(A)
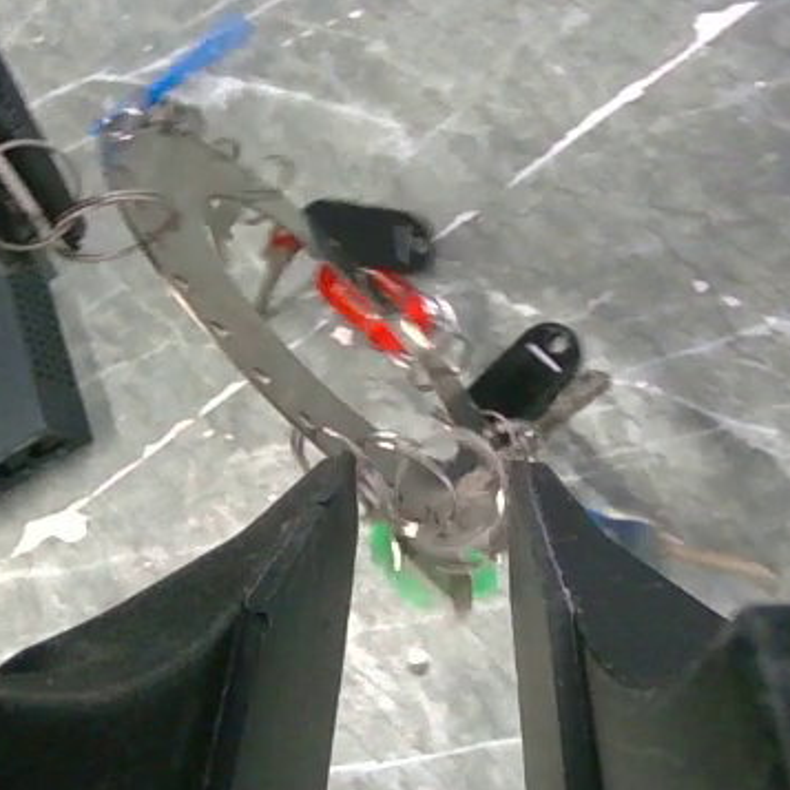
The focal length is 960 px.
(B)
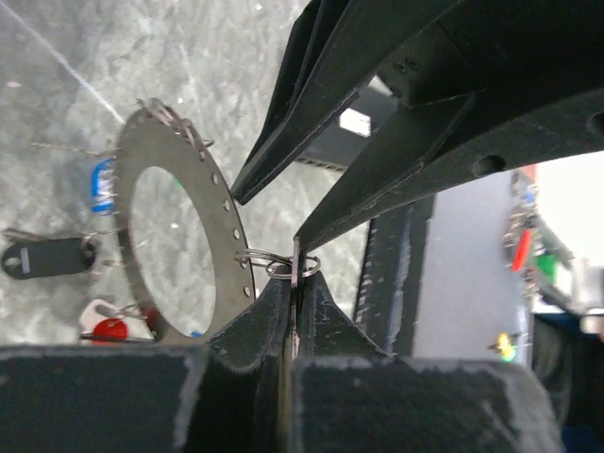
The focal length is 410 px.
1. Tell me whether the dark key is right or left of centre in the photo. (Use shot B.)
left
